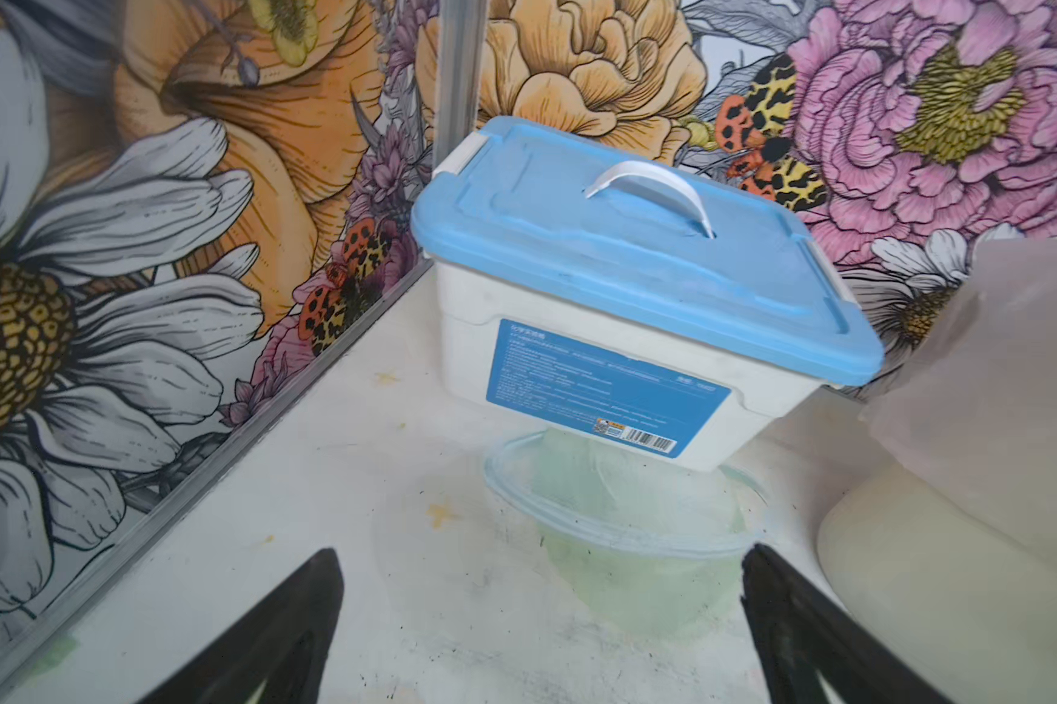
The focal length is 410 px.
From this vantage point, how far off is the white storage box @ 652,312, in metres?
0.247 metres
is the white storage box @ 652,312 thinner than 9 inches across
nope
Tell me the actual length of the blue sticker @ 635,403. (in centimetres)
17.7 centimetres
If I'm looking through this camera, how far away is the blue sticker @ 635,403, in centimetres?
32.8 centimetres
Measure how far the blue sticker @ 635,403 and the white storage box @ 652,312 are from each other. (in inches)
4.1 inches
